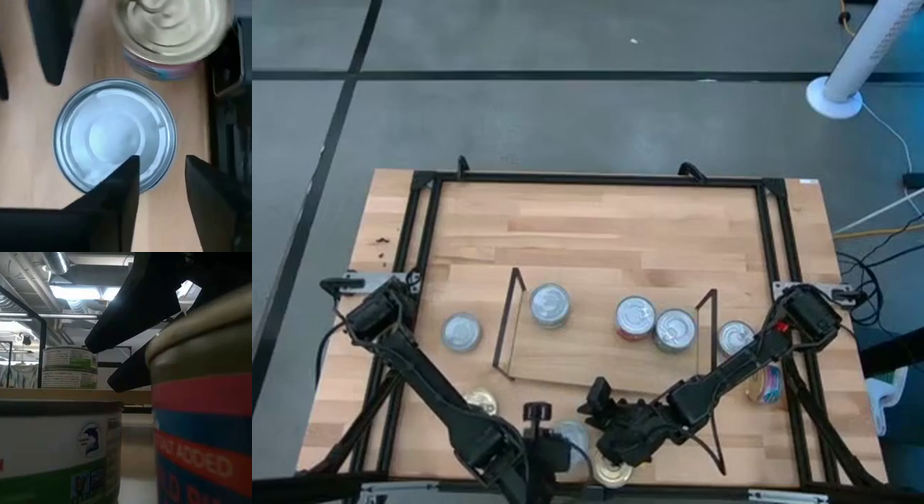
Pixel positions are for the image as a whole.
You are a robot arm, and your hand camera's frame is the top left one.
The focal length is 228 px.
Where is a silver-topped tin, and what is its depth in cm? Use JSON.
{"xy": [115, 135], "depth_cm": 14.4}
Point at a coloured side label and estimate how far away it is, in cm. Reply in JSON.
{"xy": [166, 72], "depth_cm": 16.6}
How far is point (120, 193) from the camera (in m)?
0.068
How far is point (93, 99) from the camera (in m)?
0.146
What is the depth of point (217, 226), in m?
0.070
